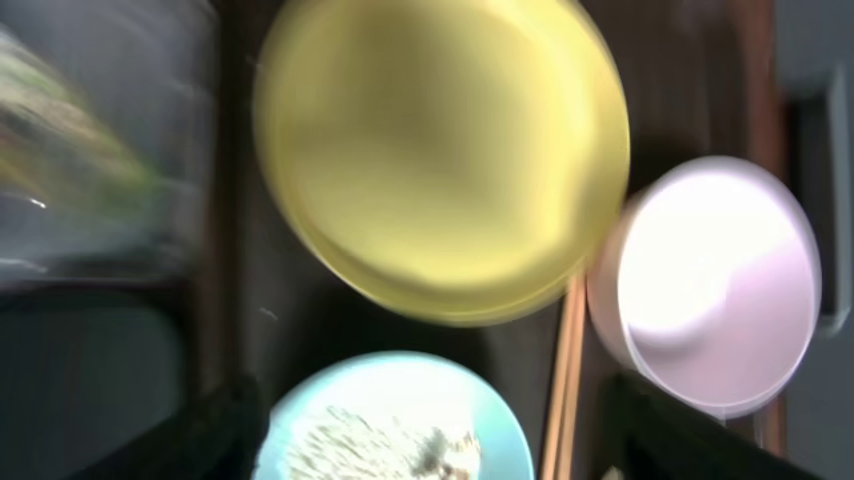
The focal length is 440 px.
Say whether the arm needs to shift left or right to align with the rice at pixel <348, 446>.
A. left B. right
A. left
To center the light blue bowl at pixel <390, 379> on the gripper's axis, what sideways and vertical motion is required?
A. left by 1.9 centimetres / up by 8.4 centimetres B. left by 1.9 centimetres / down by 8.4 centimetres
B. left by 1.9 centimetres / down by 8.4 centimetres
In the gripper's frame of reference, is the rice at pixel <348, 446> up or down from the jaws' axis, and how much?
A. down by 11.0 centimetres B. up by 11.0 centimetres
A. down by 11.0 centimetres
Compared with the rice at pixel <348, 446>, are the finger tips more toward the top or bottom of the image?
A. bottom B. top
B. top
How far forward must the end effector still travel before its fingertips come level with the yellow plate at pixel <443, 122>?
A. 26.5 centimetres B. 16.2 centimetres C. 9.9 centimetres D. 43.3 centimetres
B. 16.2 centimetres
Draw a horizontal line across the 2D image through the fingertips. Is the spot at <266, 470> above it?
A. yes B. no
B. no
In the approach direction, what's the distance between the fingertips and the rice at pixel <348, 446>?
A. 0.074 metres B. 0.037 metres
A. 0.074 metres
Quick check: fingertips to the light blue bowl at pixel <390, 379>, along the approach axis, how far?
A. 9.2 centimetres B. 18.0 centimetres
A. 9.2 centimetres
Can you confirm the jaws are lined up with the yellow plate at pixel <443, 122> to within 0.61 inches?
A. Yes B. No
B. No
